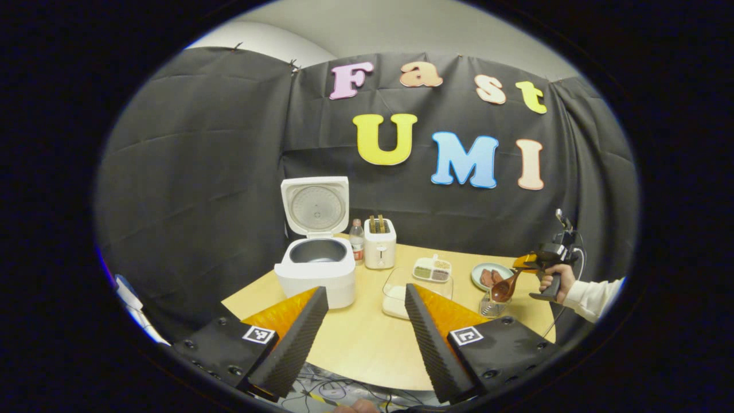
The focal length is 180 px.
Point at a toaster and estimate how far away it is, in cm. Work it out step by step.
Position in the image: (379, 244)
Edge pixels: (364, 242), (395, 242)
Size in pixels = 395 − 364 = 31 px
True size ≈ 12.7 cm
Distance from the camera = focal length × true size ÷ size in pixels = 180 × 12.7 ÷ 31 = 73.7 cm
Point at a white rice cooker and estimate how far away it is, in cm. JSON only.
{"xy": [316, 269], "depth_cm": 48.6}
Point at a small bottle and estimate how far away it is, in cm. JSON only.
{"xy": [357, 241], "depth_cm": 77.8}
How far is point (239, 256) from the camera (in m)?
0.863
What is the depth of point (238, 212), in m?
0.864
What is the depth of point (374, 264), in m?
0.756
